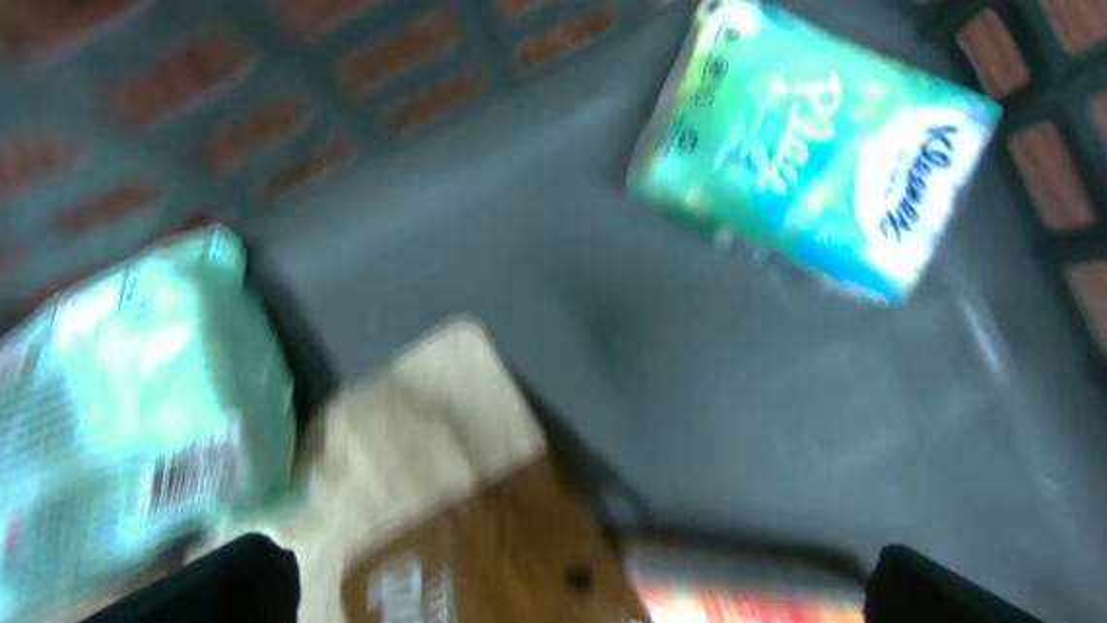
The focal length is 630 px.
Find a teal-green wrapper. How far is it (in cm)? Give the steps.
Pixel: (810, 152)
Edge pixels: (666, 89), (951, 212)
Apparent span = √((951 - 666)² + (212 - 89)²) = 310 px
Real span ≈ 7.5 cm
Depth = focal length · real span / apparent span = 630 · 7.5 / 310 = 15.2 cm
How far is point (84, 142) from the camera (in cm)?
11.6
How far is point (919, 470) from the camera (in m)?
0.180
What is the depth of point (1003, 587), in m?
0.179
